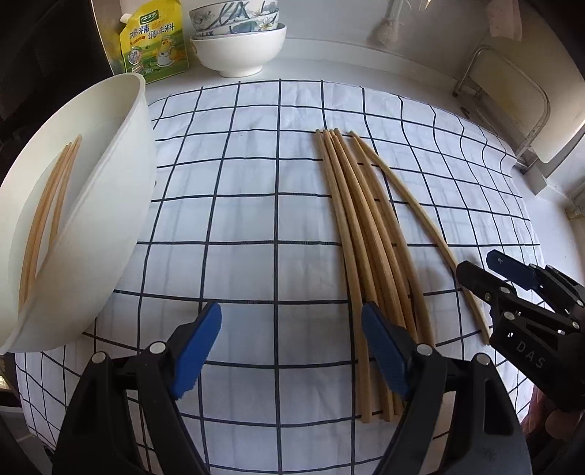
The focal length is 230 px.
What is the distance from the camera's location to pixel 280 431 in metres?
0.098

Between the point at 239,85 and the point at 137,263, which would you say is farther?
the point at 239,85

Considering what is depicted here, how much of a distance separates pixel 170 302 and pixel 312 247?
100 mm

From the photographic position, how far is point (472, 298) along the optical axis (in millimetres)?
135

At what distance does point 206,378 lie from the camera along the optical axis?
0.358ft

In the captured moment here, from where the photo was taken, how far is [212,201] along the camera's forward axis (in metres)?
0.158

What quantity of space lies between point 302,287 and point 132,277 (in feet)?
0.397

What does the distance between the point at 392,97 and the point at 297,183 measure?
17.0 centimetres

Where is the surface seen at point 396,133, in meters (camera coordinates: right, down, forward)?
(0.115, -0.123, 0.206)

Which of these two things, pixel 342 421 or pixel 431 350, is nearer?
pixel 431 350

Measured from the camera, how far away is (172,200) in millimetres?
157

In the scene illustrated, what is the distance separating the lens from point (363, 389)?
110 millimetres

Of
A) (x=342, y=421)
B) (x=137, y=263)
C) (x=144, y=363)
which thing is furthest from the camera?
(x=137, y=263)

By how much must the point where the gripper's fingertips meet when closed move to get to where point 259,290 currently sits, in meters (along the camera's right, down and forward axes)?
(-0.019, -0.007, 0.003)

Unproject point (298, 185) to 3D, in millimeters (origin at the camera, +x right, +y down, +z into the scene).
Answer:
(5, -45, 167)

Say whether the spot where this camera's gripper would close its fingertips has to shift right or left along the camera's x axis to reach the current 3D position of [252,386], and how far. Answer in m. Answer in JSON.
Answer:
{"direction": "left", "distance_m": 0.023}

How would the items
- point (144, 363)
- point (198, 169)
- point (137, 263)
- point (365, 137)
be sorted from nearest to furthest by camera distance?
point (144, 363) < point (137, 263) < point (198, 169) < point (365, 137)

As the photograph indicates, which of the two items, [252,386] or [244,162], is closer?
[252,386]

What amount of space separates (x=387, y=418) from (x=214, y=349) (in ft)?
0.387

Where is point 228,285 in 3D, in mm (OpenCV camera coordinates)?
(-39, 25, 133)

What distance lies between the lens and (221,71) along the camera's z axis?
0.793ft

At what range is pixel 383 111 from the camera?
0.206 meters

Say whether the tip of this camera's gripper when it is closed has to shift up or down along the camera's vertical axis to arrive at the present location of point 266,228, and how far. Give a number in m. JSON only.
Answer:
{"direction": "up", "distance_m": 0.046}

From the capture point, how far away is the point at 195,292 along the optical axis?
0.130 m

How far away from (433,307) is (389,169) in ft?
0.396

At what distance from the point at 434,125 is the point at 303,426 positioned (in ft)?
1.056

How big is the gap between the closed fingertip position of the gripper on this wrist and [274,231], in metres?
0.049
